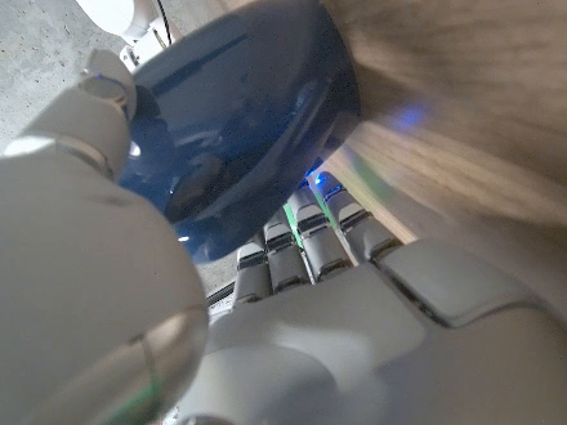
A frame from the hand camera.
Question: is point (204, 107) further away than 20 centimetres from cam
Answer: no

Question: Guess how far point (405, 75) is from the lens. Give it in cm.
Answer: around 9.2 centimetres

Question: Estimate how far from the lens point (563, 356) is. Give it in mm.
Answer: around 50 millimetres

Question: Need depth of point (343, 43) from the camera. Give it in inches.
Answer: around 4.6 inches

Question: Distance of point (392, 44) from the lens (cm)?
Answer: around 9.1 centimetres

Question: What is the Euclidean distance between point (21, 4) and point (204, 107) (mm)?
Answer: around 944 millimetres

